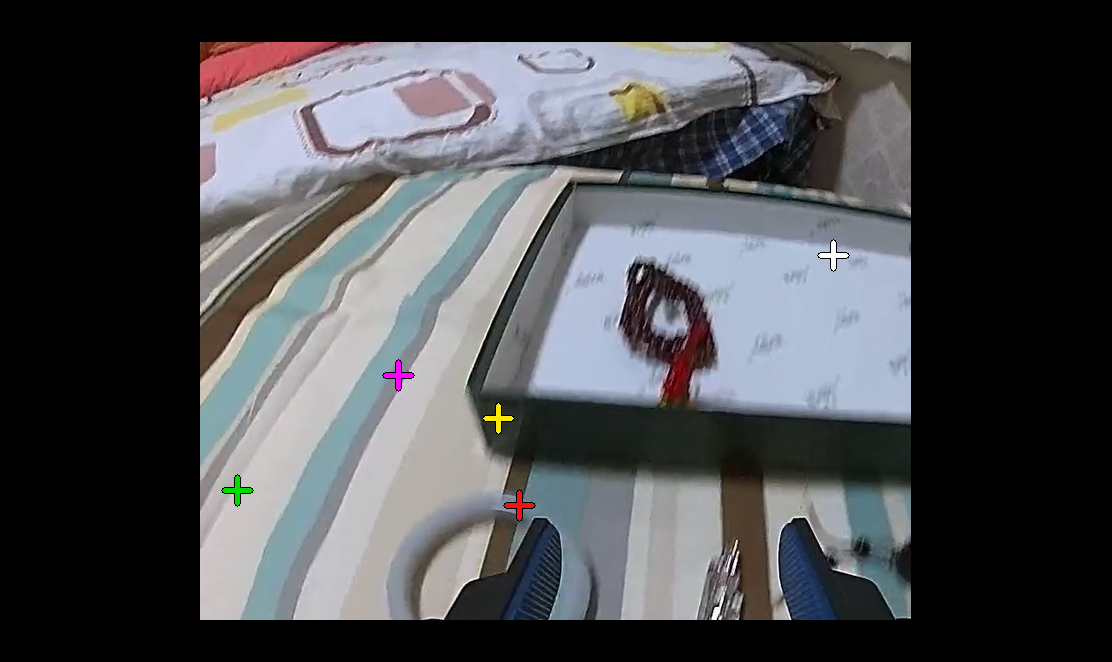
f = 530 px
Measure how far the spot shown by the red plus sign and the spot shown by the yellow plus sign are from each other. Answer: 33 mm
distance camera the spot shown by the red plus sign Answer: 187 mm
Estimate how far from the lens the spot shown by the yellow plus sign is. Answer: 196 mm
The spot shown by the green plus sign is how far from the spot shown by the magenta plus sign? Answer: 97 mm
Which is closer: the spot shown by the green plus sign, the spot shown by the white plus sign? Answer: The spot shown by the green plus sign
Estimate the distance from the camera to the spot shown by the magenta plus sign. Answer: 255 mm
